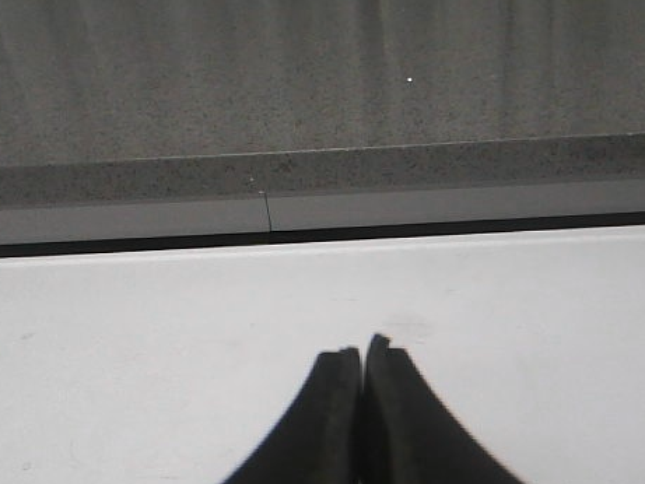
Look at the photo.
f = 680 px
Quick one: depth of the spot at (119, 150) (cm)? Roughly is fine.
62 cm
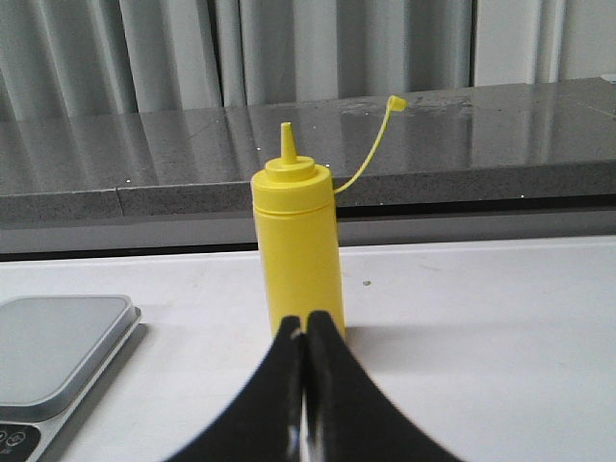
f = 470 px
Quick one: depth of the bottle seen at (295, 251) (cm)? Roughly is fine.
34 cm
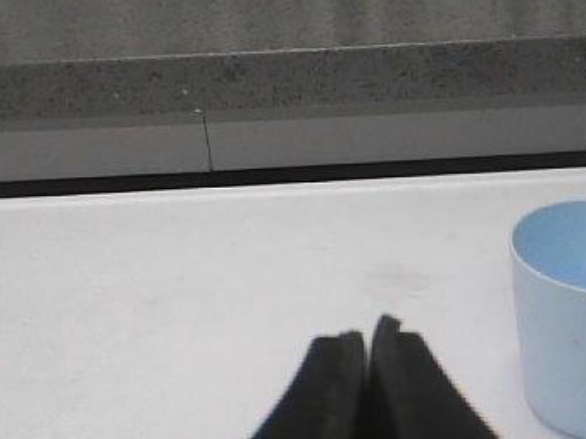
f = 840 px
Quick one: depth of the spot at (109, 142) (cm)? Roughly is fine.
58 cm
